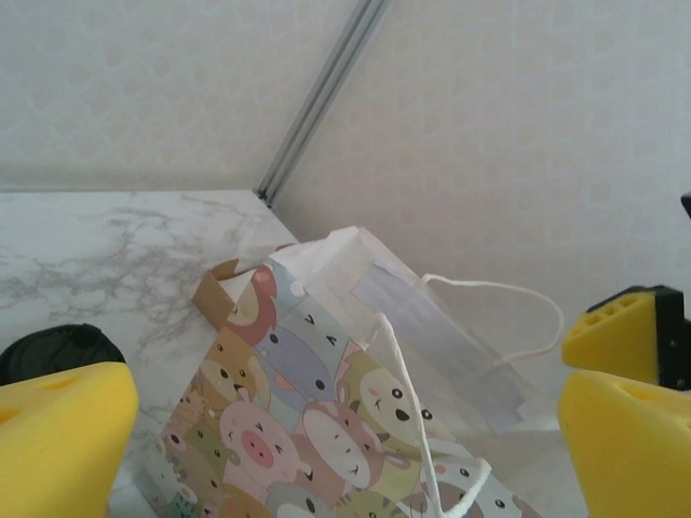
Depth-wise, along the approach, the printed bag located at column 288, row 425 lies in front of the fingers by 9.7cm.
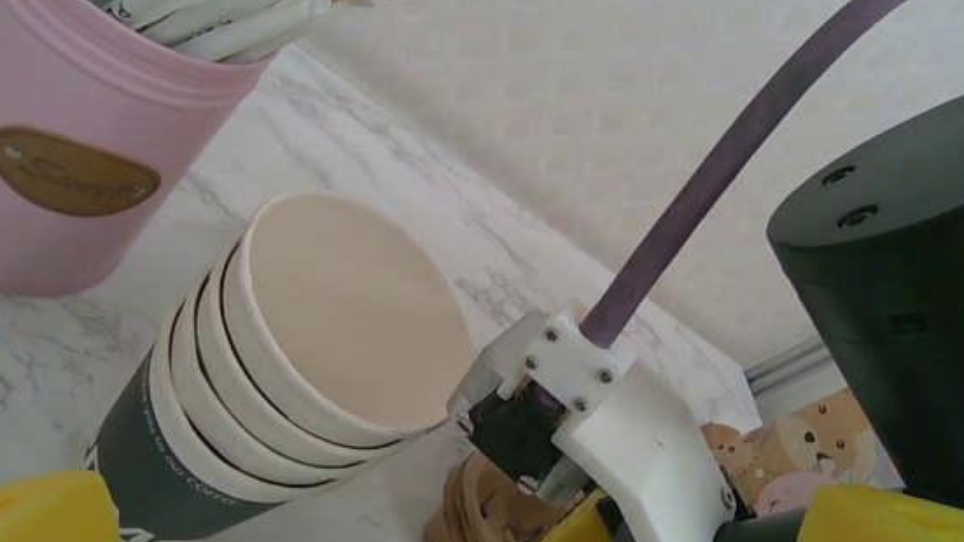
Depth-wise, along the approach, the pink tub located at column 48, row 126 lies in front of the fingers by 16.2cm.
